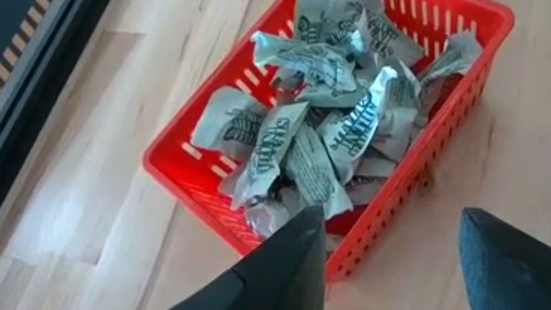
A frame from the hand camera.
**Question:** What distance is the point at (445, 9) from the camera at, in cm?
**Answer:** 22.0

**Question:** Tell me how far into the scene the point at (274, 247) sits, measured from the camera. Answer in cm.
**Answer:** 8.5

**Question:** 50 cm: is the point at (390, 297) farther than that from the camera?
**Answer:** no

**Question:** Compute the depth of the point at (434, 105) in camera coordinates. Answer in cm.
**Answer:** 23.5

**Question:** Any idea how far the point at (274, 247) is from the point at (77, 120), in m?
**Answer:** 0.307

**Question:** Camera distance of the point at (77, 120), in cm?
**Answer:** 35.7

